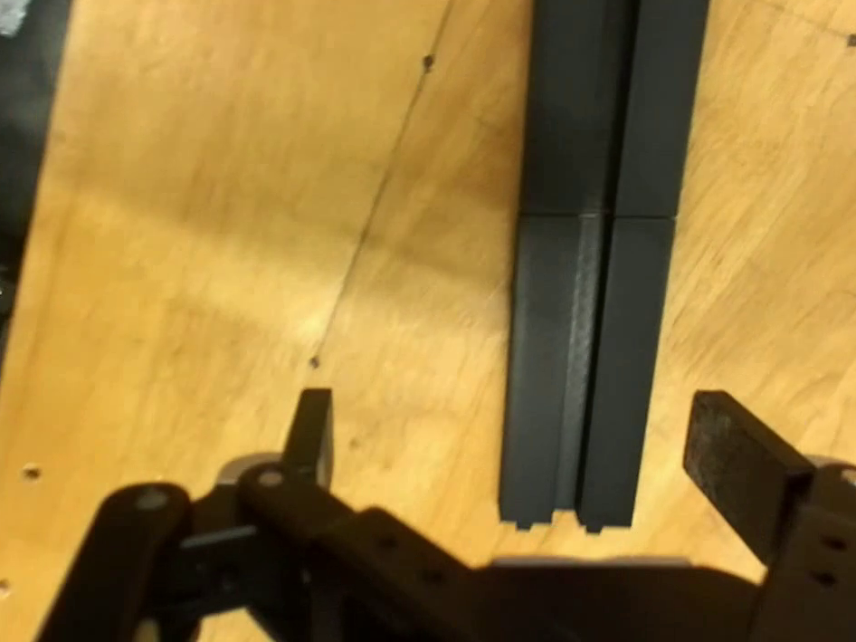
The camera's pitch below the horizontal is 71°.
